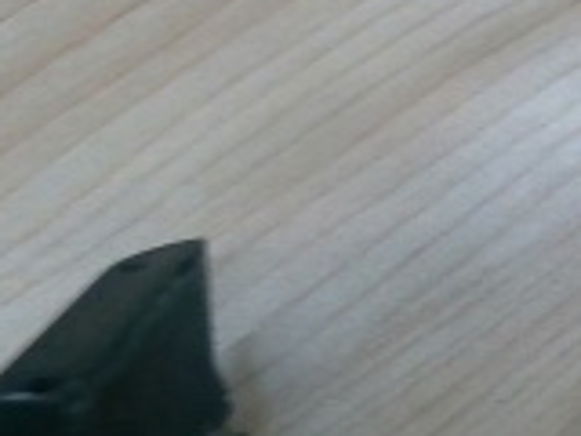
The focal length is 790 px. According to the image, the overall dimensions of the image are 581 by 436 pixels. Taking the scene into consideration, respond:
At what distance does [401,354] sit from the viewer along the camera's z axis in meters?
0.108

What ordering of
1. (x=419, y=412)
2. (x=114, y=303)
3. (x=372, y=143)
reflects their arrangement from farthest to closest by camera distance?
(x=372, y=143)
(x=419, y=412)
(x=114, y=303)

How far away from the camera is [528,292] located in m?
0.110

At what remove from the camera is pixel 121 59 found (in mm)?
141

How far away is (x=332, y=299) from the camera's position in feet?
0.373

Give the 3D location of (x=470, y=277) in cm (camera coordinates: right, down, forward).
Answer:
(2.6, 0.9, 11.3)

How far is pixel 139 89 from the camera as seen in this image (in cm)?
13.7

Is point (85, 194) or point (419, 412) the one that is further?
point (85, 194)

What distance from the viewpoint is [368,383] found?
0.107 meters

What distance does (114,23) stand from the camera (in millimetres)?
145

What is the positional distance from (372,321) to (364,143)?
0.030 metres

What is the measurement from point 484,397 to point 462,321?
1.1cm

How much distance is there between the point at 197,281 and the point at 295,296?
30 mm

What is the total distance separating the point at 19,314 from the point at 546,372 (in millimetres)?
75

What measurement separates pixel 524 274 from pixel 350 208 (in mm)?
28

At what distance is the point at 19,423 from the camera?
0.214 feet

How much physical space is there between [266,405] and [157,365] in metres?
0.034

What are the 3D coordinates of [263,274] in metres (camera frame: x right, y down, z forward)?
(-0.004, 0.008, 0.117)

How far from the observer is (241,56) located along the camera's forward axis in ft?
0.453

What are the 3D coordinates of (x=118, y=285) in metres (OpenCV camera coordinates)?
(-0.017, 0.007, 0.084)

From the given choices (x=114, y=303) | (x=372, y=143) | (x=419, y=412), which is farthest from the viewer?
(x=372, y=143)
